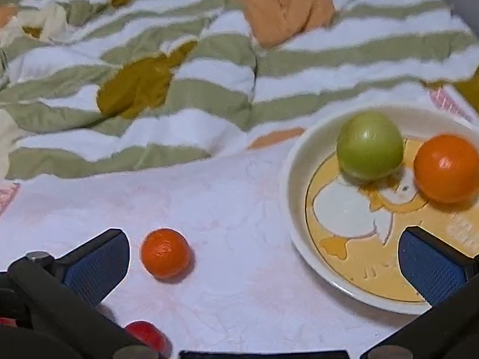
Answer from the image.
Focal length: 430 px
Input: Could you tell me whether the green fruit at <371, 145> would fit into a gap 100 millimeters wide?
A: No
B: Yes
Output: B
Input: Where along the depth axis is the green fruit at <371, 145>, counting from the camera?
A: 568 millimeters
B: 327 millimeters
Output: B
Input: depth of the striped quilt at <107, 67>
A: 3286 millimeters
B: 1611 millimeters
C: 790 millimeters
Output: C
